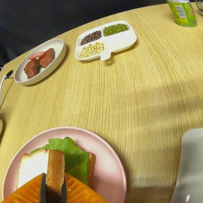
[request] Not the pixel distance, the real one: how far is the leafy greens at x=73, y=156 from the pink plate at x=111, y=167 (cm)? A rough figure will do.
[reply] 5 cm
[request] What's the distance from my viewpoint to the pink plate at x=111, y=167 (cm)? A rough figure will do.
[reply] 18 cm
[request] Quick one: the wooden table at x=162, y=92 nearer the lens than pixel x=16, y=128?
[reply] yep
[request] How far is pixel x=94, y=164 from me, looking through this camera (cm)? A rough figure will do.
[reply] 19 cm
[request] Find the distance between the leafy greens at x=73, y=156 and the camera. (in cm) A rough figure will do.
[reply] 19 cm
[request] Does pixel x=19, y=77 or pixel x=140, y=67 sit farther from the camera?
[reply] pixel x=19, y=77
